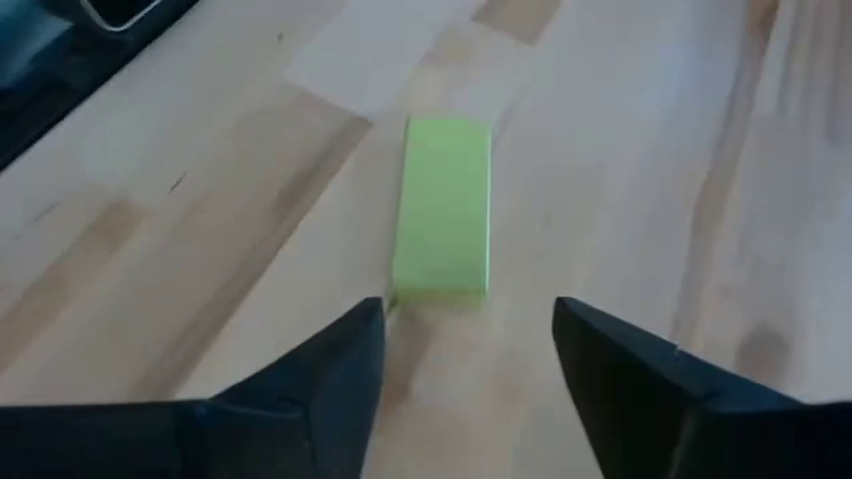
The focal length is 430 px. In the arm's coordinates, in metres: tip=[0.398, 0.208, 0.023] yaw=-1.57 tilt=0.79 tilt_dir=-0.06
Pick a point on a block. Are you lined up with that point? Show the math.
Block: pixel (446, 200)
Going straight down, the gripper lands at: (462, 339)
Gap right in the picture ~ -0.005 m
Gap up in the picture ~ 0.045 m
Picture right, in the arm's axes = (cos(yaw), sin(yaw)) = (cos(-1.57), sin(-1.57)) = (0.001, -1.000)
Picture up, in the arm's axes = (-sin(yaw), cos(yaw)) = (1.000, 0.001)
Move = gap right * picture right + gap up * picture up = -0.005 * (0.001, -1.000) + 0.045 * (1.000, 0.001) = (0.045, 0.005) m
New position = tip + move = (0.398, 0.208) + (0.045, 0.005) = (0.443, 0.213) m
Length of the move = sqrt(0.045**2 + 0.005**2) = 0.045 m
Lined up (within 0.02 m)? 0.045 >= 0.02, so no
